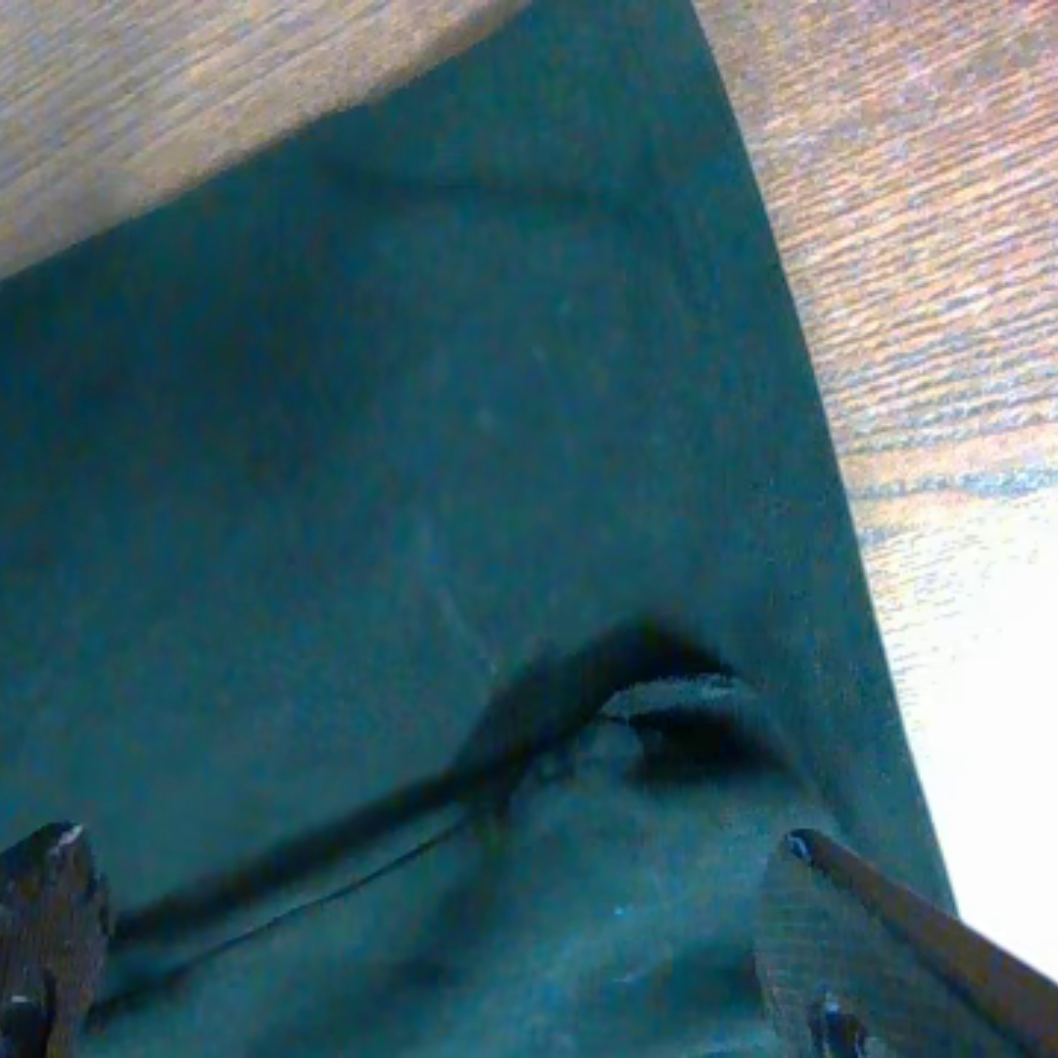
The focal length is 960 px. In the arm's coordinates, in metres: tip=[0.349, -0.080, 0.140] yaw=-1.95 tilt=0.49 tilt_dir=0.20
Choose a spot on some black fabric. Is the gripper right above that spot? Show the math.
Black fabric: at (116, 559)
Spot straight below the gripper: (602, 656)
Gap right in the picture ≈ -0.137 m
Gap up in the picture ≈ 0.022 m
Picture right, in the arm's axes = (cos(yaw), sin(yaw)) = (cos(-1.95), sin(-1.95)) = (-0.370, -0.929)
Picture up, in the arm's axes = (-sin(yaw), cos(yaw)) = (0.929, -0.370)
Move = gap right · picture right + gap up · picture up = -0.137 · (-0.370, -0.929) + 0.022 · (0.929, -0.370) = (0.071, 0.119) m
New position = tip + move = (0.349, -0.080) + (0.071, 0.119) = (0.420, 0.039) m
Length of the move = √(0.071² + 0.119²) = 0.139 m
Lined up (within 0.02 m)? 0.139 ≥ 0.02, so no
